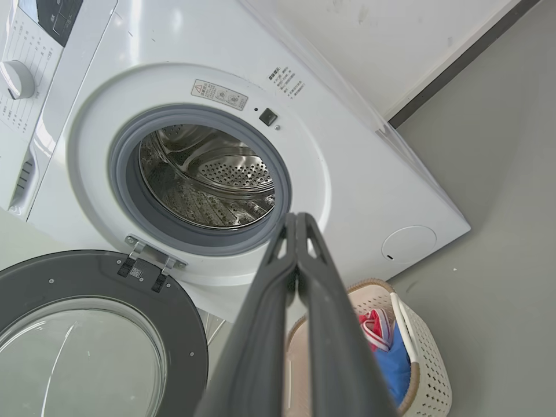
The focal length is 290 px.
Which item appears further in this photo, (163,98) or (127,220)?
(127,220)

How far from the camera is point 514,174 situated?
58.1 centimetres

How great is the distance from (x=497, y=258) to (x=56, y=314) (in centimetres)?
80.9

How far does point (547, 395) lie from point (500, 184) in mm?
407

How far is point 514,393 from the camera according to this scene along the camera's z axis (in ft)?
1.309

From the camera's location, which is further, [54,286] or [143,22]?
[54,286]

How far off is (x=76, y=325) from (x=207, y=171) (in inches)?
22.69

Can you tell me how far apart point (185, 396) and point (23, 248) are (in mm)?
1081

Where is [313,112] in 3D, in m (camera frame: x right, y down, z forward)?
(0.053, -0.146, 0.429)

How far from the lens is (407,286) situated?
0.653 metres

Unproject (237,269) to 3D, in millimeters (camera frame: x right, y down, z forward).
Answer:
(-97, 143, 683)

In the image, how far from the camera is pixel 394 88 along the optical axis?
3.174 feet

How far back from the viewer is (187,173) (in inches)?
38.74

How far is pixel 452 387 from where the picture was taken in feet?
1.550

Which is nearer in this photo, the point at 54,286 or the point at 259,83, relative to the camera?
the point at 259,83

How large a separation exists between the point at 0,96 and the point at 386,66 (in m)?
0.974

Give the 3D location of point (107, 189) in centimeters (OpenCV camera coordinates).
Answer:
(-33.0, -3.8, 56.7)

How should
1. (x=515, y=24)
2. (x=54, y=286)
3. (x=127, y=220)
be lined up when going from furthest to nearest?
(x=515, y=24) > (x=127, y=220) > (x=54, y=286)

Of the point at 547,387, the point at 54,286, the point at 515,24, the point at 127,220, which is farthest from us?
the point at 515,24

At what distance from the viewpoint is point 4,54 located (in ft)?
1.380

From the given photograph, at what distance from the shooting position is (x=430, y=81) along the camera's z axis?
935 millimetres

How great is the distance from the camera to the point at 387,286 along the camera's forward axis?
19.80 inches

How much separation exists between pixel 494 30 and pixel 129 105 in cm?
106.3
